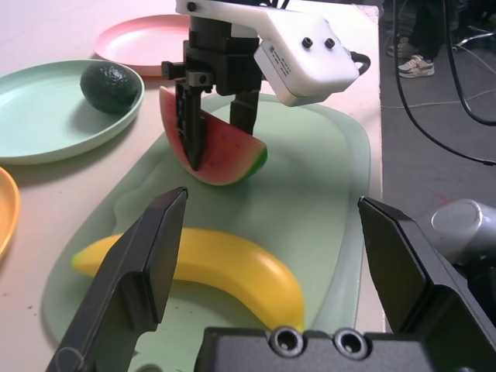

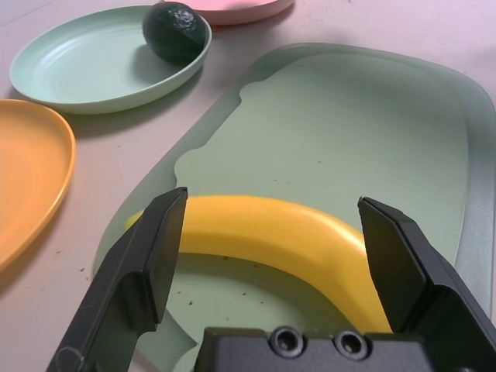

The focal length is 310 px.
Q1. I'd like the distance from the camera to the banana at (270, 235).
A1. 15.8cm

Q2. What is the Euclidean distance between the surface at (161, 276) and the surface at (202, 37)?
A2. 27.4cm

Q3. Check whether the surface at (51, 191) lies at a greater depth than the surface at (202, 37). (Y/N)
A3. N

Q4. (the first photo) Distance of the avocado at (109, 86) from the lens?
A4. 32.4cm

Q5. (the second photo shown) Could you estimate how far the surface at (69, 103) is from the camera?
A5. 25.1cm

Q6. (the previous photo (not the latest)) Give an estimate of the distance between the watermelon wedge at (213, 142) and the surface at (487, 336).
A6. 21.8cm

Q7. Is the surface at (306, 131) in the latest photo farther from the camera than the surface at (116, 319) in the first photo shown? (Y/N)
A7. Y

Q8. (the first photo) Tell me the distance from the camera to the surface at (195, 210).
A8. 26.5cm

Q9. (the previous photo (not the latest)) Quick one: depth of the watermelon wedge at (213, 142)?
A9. 25.6cm

